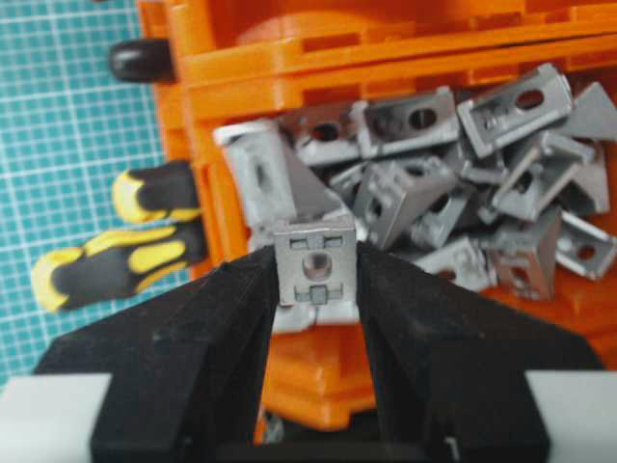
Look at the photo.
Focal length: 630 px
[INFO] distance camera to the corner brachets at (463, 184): 23 centimeters
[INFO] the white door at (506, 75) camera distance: can't see any white door
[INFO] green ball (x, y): not in frame
